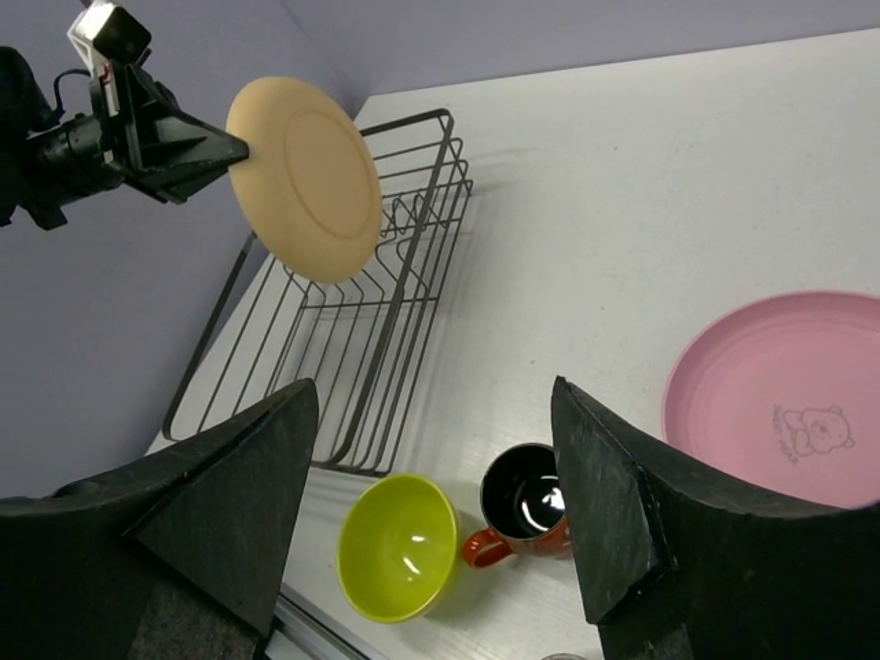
**Is the pink plate at pixel (x=772, y=402) further left than the gripper is?**
no

**With 10 cm more along my pointing direction, would I still be short of the green bowl at pixel (x=399, y=539)?**
no

**How far away is the mug at pixel (x=520, y=495) from the hand's fingertips?**
31.4 cm

**How far does the hand need to go straight ahead to be even with the pink plate at pixel (x=772, y=402)?**
13.1 cm

**Is the green bowl at pixel (x=399, y=539) left or right of the gripper, and by how much?**
left by 3.9 cm

